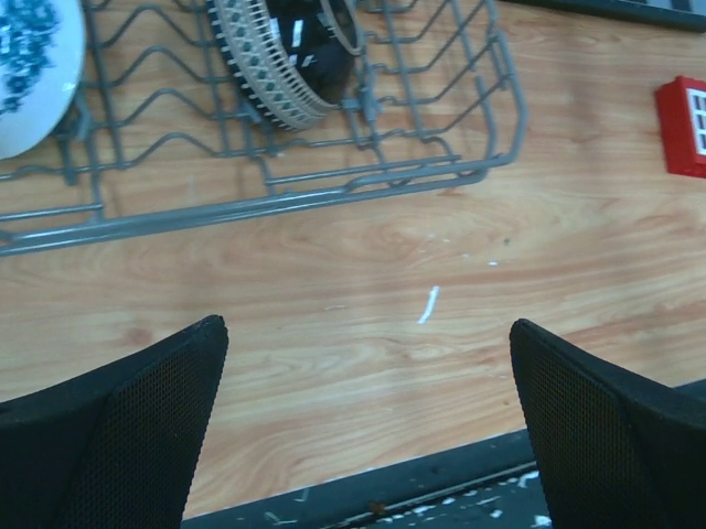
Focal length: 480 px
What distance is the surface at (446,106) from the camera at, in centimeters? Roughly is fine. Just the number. 42
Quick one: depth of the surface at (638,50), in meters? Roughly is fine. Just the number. 0.51
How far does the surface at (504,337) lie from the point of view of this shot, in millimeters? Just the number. 389
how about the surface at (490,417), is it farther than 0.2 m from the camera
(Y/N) Y.
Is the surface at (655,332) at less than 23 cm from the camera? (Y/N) N.
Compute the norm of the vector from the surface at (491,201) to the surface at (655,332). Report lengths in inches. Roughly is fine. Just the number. 8
